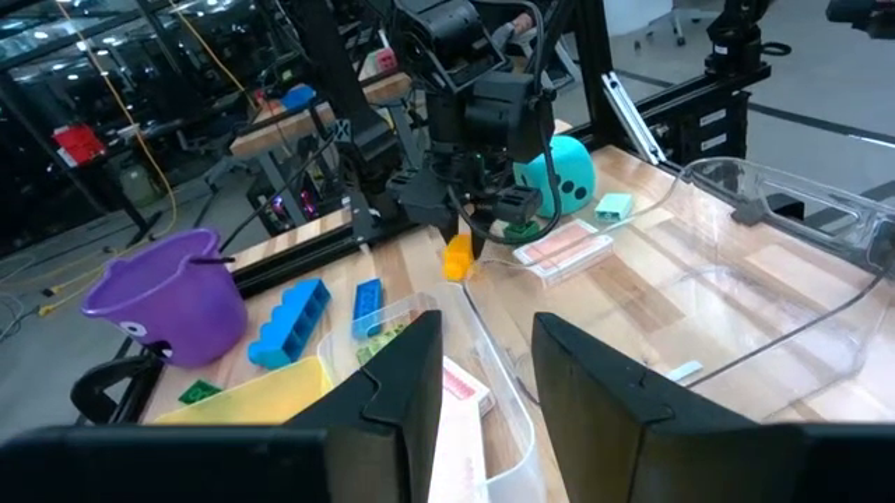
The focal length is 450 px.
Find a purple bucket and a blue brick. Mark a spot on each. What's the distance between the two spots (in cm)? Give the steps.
Purple bucket: pixel (165, 295), depth ≈ 50.1 cm
Blue brick: pixel (277, 348), depth ≈ 50.6 cm
Difference in the image plane ≈ 13.7 cm
Depth difference = 50.6 − 50.1 = 0.5 cm
Total distance = √(difference in the image plane² + depth difference²) = √(13.7² + 0.5²) = 13.7 cm
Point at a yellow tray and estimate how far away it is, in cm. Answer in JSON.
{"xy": [262, 403], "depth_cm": 41.7}
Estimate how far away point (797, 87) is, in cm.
232.3
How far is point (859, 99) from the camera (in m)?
2.038
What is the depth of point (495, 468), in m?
0.334
